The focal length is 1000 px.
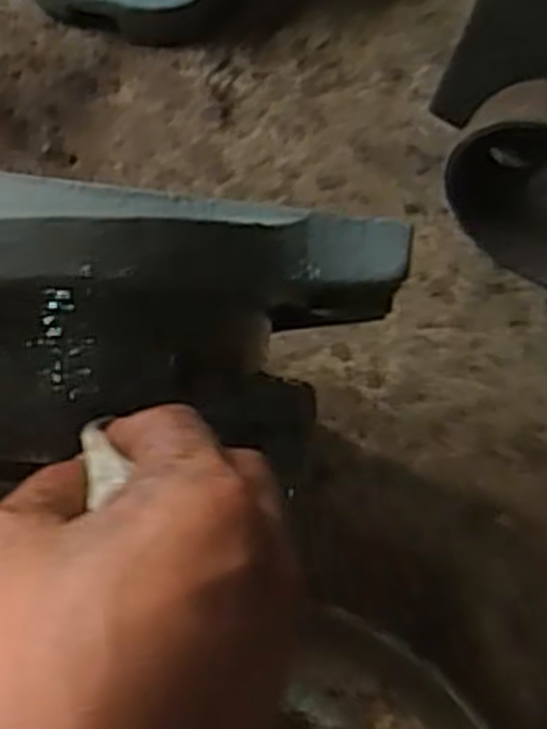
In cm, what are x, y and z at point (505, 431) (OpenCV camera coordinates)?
(12.5, 3.6, 55.6)

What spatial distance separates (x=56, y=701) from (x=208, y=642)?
3.2 cm

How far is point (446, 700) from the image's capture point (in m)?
0.437

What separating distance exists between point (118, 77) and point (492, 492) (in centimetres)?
33.8

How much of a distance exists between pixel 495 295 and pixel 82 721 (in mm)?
451

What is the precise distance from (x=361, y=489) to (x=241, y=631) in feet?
1.073

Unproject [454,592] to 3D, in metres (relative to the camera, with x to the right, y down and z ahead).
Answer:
(0.091, 0.115, 0.518)

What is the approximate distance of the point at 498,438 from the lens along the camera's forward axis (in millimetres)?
554

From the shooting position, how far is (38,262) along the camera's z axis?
252mm

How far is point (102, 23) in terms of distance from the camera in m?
0.626

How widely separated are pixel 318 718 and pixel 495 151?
0.319 metres

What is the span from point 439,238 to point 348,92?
0.383 ft

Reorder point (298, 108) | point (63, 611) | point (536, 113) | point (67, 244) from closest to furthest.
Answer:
point (63, 611), point (67, 244), point (536, 113), point (298, 108)

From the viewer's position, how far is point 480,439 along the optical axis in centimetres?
55.2

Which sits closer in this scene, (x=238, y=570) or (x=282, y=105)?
(x=238, y=570)

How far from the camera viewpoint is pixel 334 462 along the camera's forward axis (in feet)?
1.754

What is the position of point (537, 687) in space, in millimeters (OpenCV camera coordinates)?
(129, 158, 507)

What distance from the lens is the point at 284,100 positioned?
63.2 cm

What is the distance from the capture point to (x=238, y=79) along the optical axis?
631 millimetres

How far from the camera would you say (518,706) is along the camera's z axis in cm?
50.1

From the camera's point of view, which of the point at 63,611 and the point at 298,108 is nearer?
the point at 63,611

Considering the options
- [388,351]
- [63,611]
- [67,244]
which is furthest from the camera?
[388,351]

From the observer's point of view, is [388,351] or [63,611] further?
[388,351]
